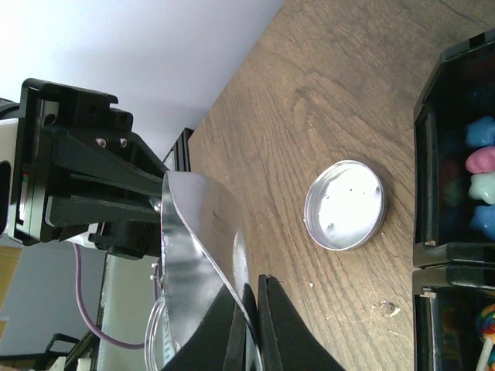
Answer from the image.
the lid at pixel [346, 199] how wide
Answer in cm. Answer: 8.6 centimetres
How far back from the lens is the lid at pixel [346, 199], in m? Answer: 0.292 metres
